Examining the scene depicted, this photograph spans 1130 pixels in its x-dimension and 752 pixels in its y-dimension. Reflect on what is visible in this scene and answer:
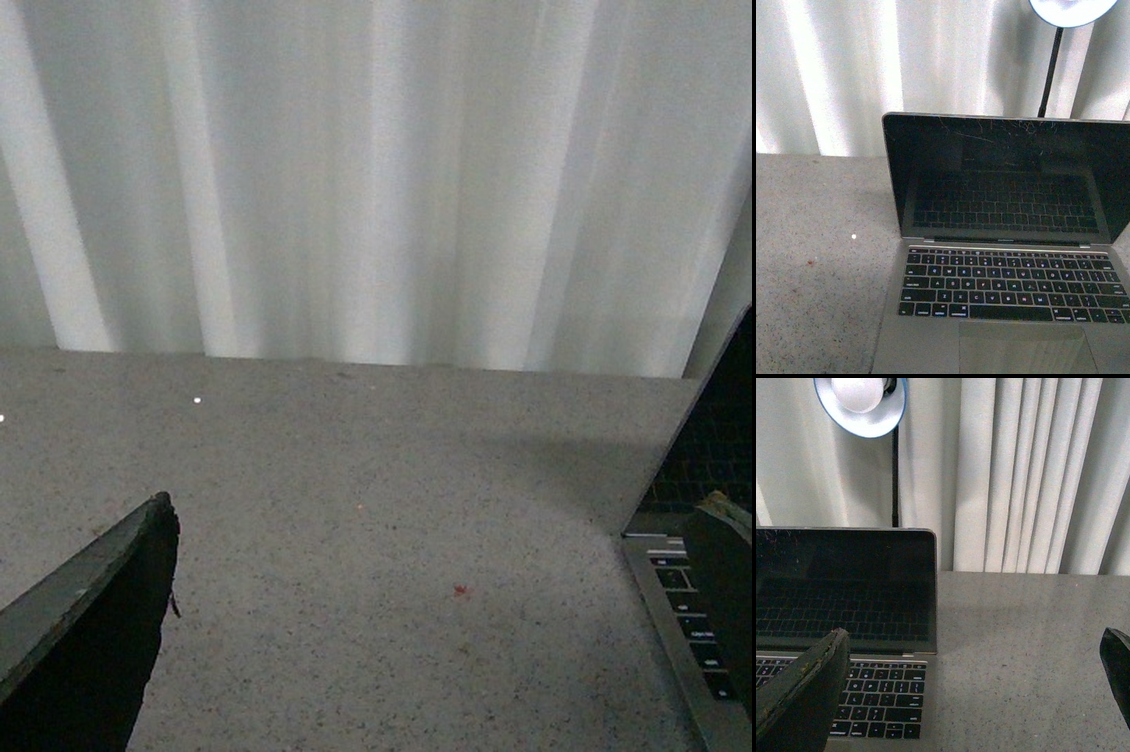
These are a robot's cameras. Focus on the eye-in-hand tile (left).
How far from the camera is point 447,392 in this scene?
60.6cm

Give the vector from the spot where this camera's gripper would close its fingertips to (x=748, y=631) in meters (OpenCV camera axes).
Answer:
(0.043, 0.012, -0.016)

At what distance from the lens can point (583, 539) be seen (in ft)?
1.447

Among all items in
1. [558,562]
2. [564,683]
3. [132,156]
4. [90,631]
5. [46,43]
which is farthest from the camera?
[132,156]

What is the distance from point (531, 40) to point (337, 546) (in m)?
0.413

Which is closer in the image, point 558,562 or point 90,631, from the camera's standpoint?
point 90,631

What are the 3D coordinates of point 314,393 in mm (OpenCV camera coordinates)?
(-58, 17, 591)

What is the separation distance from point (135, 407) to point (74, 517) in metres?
0.140

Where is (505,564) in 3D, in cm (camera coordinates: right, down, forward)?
(8.7, 12.6, 41.6)

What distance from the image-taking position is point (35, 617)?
69mm

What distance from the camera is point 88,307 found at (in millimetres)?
607

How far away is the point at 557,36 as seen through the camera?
19.00 inches

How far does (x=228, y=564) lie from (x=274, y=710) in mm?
106

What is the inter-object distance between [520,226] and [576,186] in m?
0.058

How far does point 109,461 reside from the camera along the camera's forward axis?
487 millimetres

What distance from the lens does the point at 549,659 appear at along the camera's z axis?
0.355m

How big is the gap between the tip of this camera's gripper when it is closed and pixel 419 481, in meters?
0.390

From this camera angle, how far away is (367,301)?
60.3cm

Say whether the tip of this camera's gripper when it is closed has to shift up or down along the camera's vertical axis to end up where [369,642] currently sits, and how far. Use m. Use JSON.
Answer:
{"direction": "down", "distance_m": 0.132}

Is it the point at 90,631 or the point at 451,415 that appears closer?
the point at 90,631

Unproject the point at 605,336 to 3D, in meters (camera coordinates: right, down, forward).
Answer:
(0.240, -0.042, 0.654)

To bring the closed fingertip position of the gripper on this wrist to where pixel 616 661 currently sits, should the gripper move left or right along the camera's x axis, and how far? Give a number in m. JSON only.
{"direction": "right", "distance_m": 0.130}

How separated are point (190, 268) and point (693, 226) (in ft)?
1.549

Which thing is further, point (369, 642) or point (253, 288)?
point (253, 288)

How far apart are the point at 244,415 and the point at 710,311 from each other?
1.531ft

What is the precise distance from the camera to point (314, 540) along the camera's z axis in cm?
42.5

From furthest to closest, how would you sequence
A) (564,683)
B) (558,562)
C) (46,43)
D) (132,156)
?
1. (132,156)
2. (46,43)
3. (558,562)
4. (564,683)
